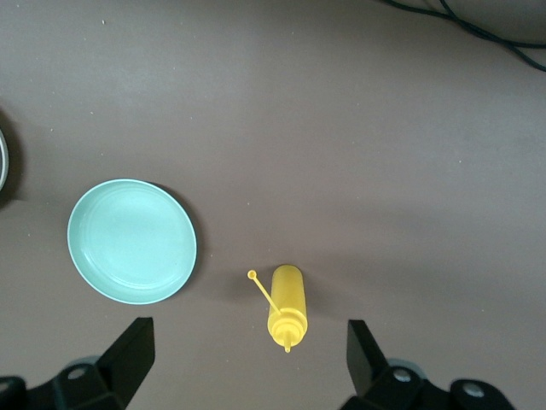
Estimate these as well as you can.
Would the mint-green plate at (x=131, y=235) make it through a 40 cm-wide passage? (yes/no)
yes
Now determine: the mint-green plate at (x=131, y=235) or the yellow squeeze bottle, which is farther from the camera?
mint-green plate
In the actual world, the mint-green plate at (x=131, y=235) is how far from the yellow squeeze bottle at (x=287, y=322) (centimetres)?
28.6
